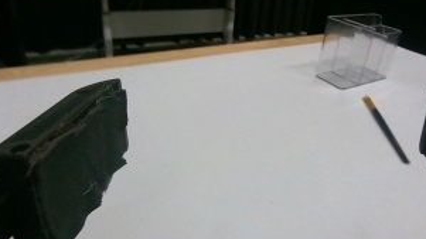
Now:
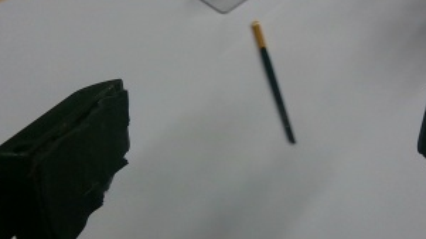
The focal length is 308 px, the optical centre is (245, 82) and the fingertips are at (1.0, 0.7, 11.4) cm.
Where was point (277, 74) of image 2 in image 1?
[388, 124]
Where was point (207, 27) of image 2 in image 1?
[327, 94]
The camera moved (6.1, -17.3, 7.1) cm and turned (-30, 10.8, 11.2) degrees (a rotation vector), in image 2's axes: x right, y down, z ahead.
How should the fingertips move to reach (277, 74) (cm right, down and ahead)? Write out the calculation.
In image 1: (388, 124)
Lens distortion: small
Corrected for the turn = (388, 124) rotated by (30, -10.8, -11.2) degrees = (320, -65)
Shift in y = -65 - 74 = -139 px
Pixels from centre = -65 - 82 = -147 px
Depth = (focal length * move down - pixels from centre * move ahead) / shift = (308 * (-17.3) - (-147) * 7.1) / (-139) = (-5328.4 - (-1043.7)) / (-139) = -4284.7 / (-139) = 30.8 cm
Right of the camera = (x - centre x) * depth / focal length = (277 - 245) * 30.8 / 308 = 3.2 cm
Down from the camera = (y - centre y) * depth / focal length = (74 - 82) * 30.8 / 308 = -0.8 cm
Offset = (right, down, depth) - fingertips = (3.2, -0.8, 30.8) - (1.0, 0.7, 11.4) = (2.2, -1.5, 19.4) cm
Would the fingertips close on that exact spot? no
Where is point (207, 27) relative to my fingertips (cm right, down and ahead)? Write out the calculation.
In image 1: (327, 94)
Lens distortion: small
Corrected for the turn = (327, 94) rotated by (30, -10.8, -11.2) degrees = (257, -90)
Shift in y = -90 - 27 = -117 px
Pixels from centre = -90 - 82 = -172 px
Depth = (focal length * move down - pixels from centre * move ahead) / shift = (308 * (-17.3) - (-172) * 7.1) / (-117) = (-5328.4 - (-1221.2)) / (-117) = -4107.2 / (-117) = 35.1 cm
Right of the camera = (x - centre x) * depth / focal length = (207 - 245) * 35.1 / 308 = -4.3 cm
Down from the camera = (y - centre y) * depth / focal length = (27 - 82) * 35.1 / 308 = -6.3 cm
Offset = (right, down, depth) - fingertips = (-4.3, -6.3, 35.1) - (1.0, 0.7, 11.4) = (-5.3, -7.0, 23.7) cm
Would the fingertips close on that exact spot? no
